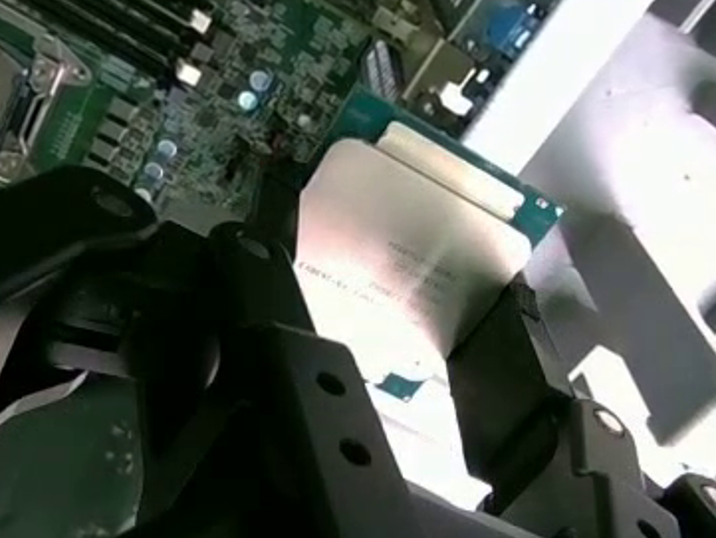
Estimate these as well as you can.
Depth reading at pixel x=578, y=145? A rough figure will do.
Answer:
36 cm
Depth reading at the cpu located at x=407, y=259? A rough figure will do.
Answer:
15 cm
Depth reading at pixel x=635, y=376? A rough figure will do.
Answer:
31 cm
Depth reading at pixel x=80, y=533? A rough figure will do.
Answer:
28 cm
Depth reading at pixel x=377, y=519? A rough figure will do.
Answer:
7 cm
Depth reading at pixel x=506, y=269? A rough figure will do.
Answer:
15 cm
Check if pixel x=98, y=499 is closer to camera than pixel x=413, y=36. Return a boolean.
Answer:
false
